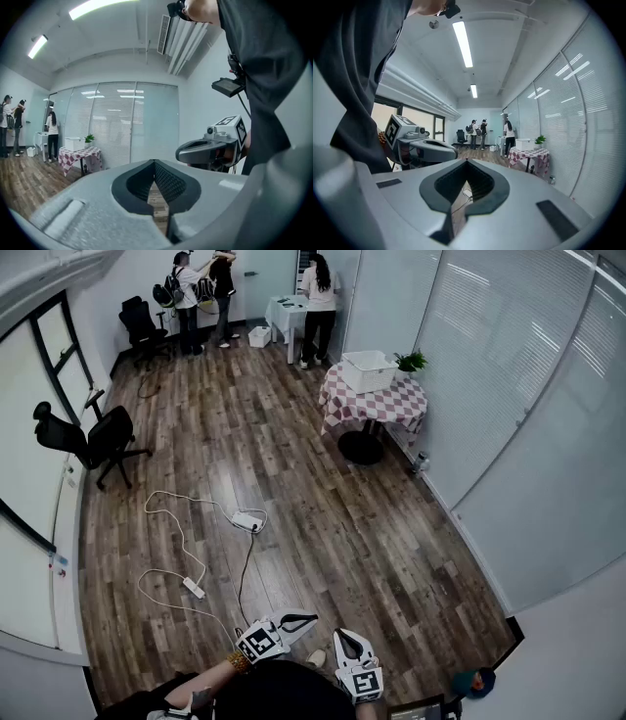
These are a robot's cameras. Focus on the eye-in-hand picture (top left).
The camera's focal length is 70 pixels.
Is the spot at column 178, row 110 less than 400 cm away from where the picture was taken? yes
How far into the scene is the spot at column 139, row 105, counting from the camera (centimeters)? about 167.0 cm
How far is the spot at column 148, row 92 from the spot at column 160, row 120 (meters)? about 0.761 m
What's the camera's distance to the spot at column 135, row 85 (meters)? about 1.722 m
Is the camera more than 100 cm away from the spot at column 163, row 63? yes
